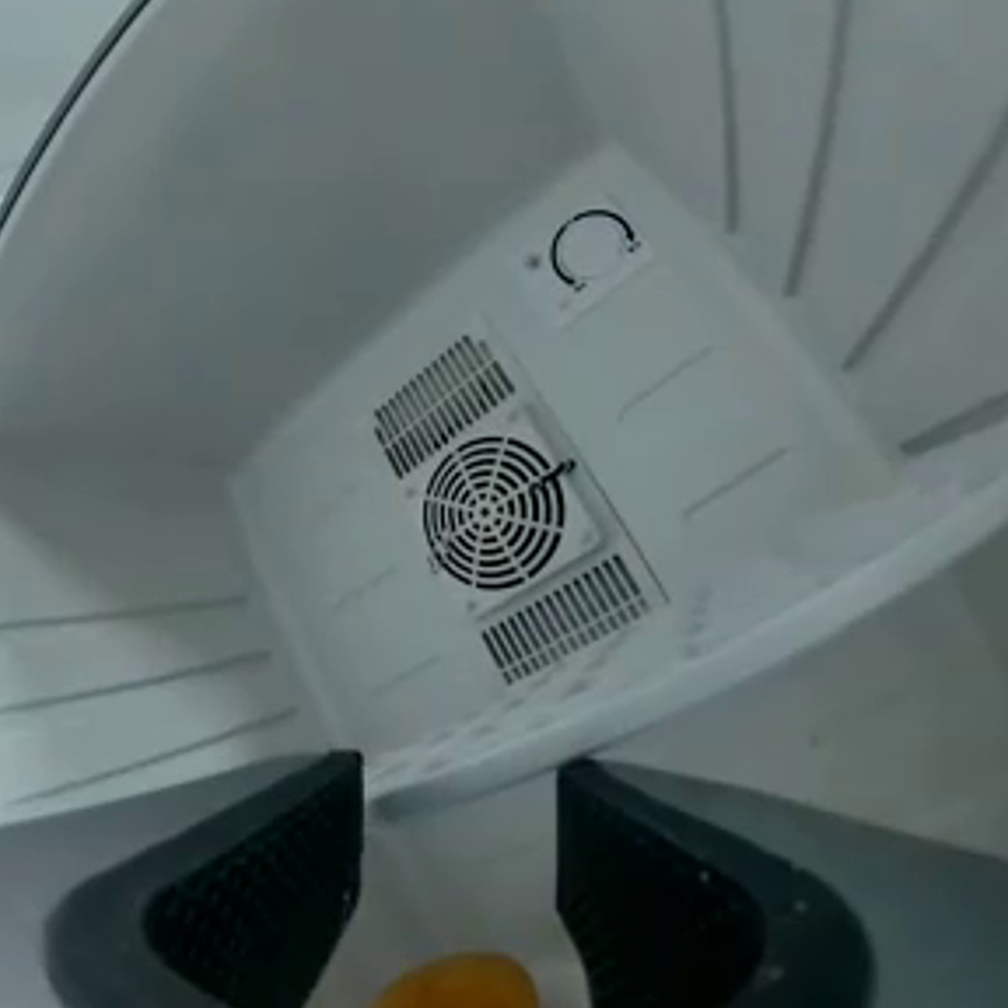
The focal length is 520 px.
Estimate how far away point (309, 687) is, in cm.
32.0
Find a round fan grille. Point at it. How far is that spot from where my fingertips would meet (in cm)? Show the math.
Where the fingertips would meet: pixel (424, 752), depth: about 10.7 cm
Round fan grille: pixel (491, 495), depth: about 26.6 cm
Ahead = object depth - fingertip depth = 26.6 - 10.7 = 15.9 cm
Right of the fingertips: about 2.5 cm
Down from the fingertips: about -5.8 cm
Straight-line distance = sqrt(ahead^2 + right^2 + down^2) = sqrt(15.9^2 + 2.5^2 + (-5.8)^2) = 17.1 cm
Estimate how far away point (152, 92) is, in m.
0.137
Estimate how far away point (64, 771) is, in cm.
18.5
